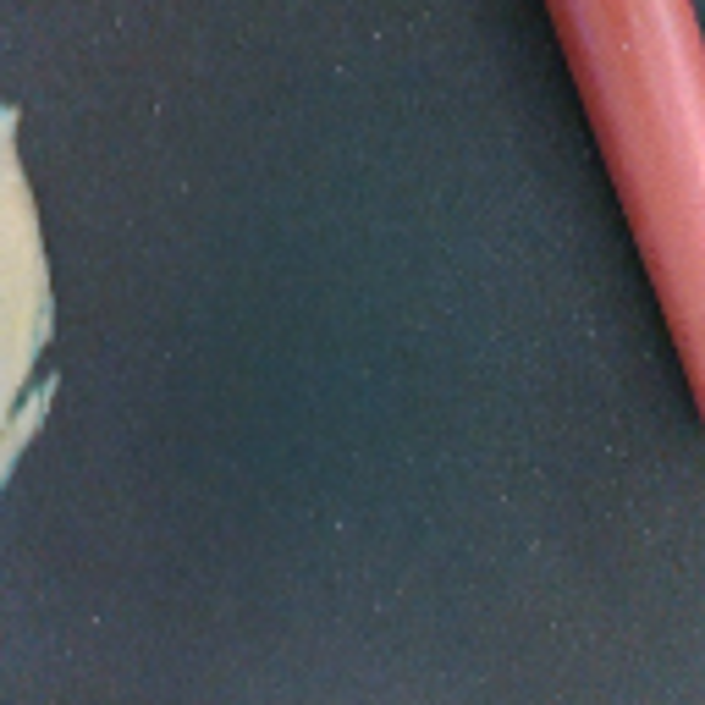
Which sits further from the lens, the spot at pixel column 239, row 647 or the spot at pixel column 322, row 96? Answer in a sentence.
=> Looking at the spot at pixel column 322, row 96 and the spot at pixel column 239, row 647, the one further back is the spot at pixel column 239, row 647.
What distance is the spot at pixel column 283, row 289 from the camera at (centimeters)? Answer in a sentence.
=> From the viewpoint of this photo, the spot at pixel column 283, row 289 is 13.3 centimeters away.
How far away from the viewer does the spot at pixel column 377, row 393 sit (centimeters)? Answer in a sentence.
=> From where the picture was taken, the spot at pixel column 377, row 393 is about 14.2 centimeters away.
